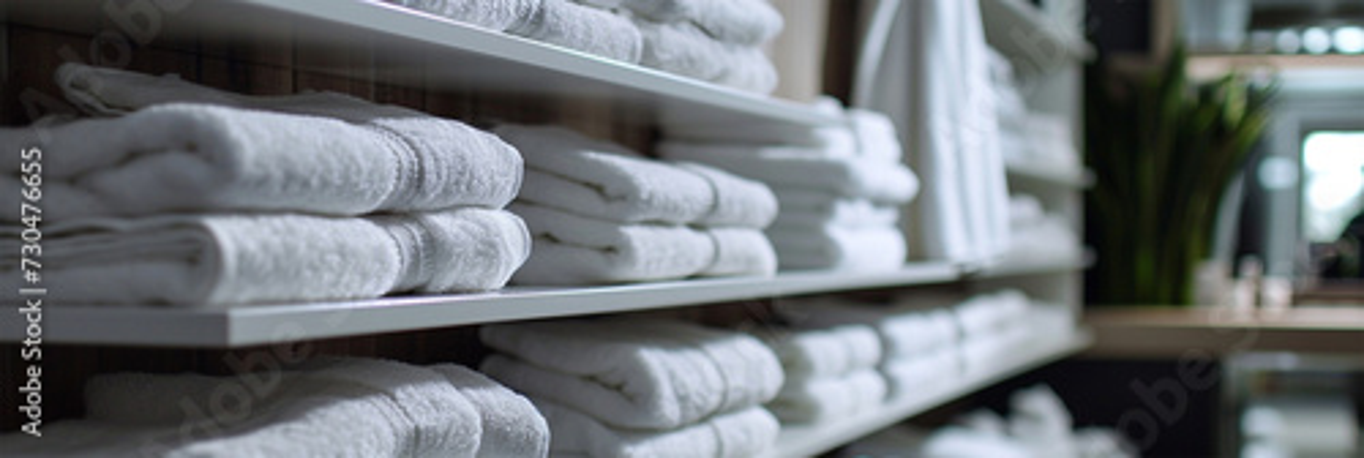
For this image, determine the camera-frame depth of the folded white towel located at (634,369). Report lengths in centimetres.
The depth is 259.4 centimetres.
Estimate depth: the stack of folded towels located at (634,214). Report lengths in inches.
It's roughly 100.8 inches from the lens.
